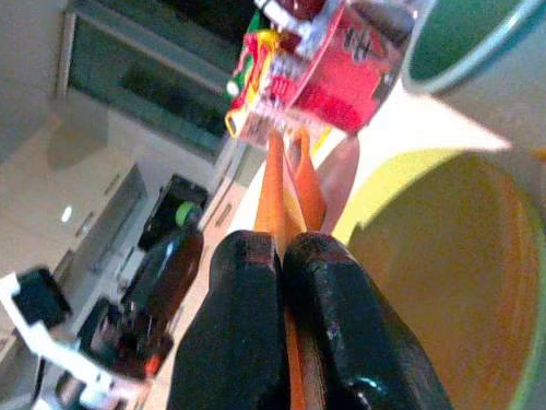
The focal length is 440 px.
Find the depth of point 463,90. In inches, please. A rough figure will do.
Point 463,90 sits about 5 inches away.

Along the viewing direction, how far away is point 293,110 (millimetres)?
Roughly 477 millimetres.

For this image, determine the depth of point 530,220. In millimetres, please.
165 millimetres, roughly.

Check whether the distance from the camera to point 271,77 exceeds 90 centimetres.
No

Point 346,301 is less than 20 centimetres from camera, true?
Yes

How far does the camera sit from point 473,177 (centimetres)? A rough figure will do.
Point 473,177 sits about 21 centimetres away.

